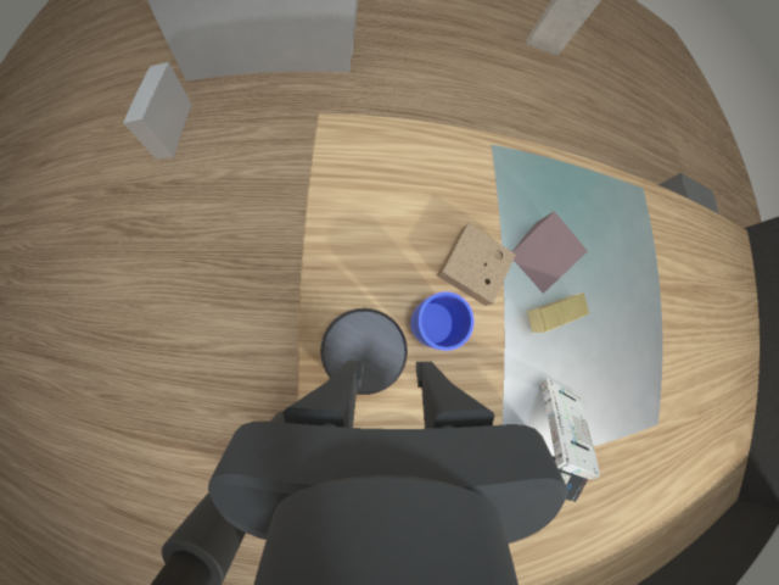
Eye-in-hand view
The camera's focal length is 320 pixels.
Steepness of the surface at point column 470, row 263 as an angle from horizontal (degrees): 0°
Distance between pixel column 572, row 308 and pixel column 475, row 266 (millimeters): 138mm
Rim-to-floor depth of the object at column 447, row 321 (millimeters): 48mm
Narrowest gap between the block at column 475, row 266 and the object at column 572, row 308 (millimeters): 53mm
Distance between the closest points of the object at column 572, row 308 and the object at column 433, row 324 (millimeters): 96mm
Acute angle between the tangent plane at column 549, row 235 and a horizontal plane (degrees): 33°
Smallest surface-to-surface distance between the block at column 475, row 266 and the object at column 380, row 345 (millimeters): 74mm
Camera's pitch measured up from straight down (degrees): 11°
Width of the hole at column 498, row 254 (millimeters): 12mm
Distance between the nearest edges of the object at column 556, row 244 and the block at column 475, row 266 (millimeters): 5mm
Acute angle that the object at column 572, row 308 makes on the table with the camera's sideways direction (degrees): 15°
